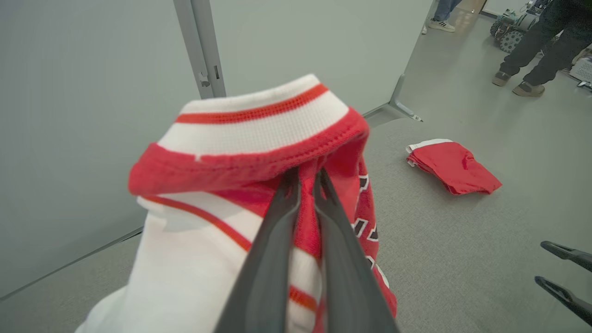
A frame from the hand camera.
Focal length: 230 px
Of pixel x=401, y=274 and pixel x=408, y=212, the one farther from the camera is pixel x=408, y=212.
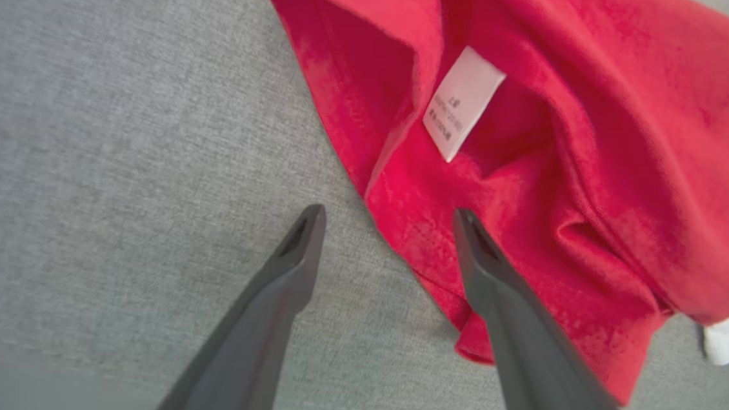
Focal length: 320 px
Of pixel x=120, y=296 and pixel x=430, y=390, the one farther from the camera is pixel x=430, y=390.
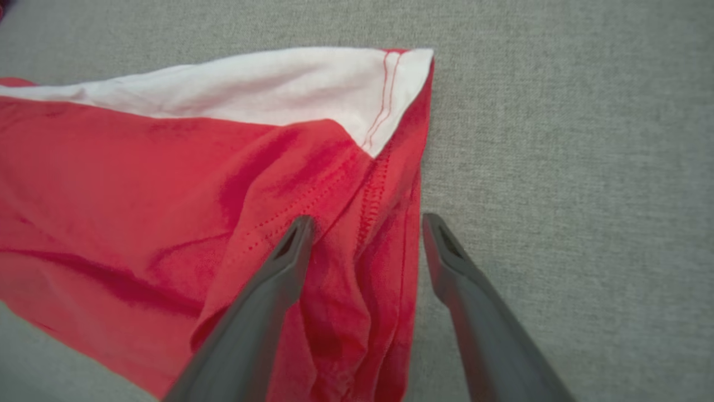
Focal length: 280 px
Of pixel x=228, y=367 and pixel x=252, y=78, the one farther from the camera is pixel x=252, y=78.
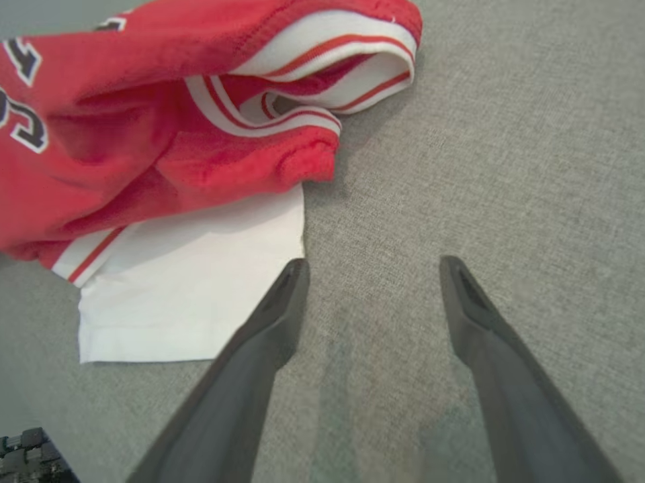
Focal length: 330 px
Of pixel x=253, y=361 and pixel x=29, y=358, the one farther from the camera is pixel x=29, y=358.
